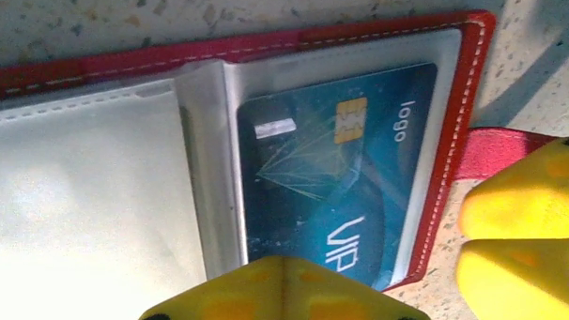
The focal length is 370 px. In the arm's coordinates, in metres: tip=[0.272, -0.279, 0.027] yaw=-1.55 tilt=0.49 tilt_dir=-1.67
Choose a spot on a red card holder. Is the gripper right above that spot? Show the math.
Red card holder: pixel (20, 80)
Spot straight below the gripper: (272, 260)
Gap right in the picture ≈ -0.042 m
Gap up in the picture ≈ 0.055 m
Picture right, in the arm's axes = (cos(yaw), sin(yaw)) = (cos(-1.55), sin(-1.55)) = (0.021, -1.000)
Picture up, in the arm's axes = (-sin(yaw), cos(yaw)) = (1.000, 0.021)
Move = gap right × picture right + gap up × picture up = -0.042 × (0.021, -1.000) + 0.055 × (1.000, 0.021) = (0.054, 0.043) m
New position = tip + move = (0.272, -0.279) + (0.054, 0.043) = (0.326, -0.236) m
Length of the move = √(0.054² + 0.043²) = 0.069 m
Lined up (within 0.02 m)? 0.069 ≥ 0.02, so no
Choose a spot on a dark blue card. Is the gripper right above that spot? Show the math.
Dark blue card: pixel (330, 148)
Spot straight below the gripper: (272, 260)
Gap right in the picture ≈ 0.016 m
Gap up in the picture ≈ 0.031 m
Picture right, in the arm's axes = (cos(yaw), sin(yaw)) = (cos(-1.55), sin(-1.55)) = (0.021, -1.000)
Picture up, in the arm's axes = (-sin(yaw), cos(yaw)) = (1.000, 0.021)
Move = gap right × picture right + gap up × picture up = 0.016 × (0.021, -1.000) + 0.031 × (1.000, 0.021) = (0.031, -0.015) m
New position = tip + move = (0.272, -0.279) + (0.031, -0.015) = (0.303, -0.294) m
Length of the move = √(0.031² + (-0.015)²) = 0.034 m
Lined up (within 0.02 m)? 0.034 ≥ 0.02, so no
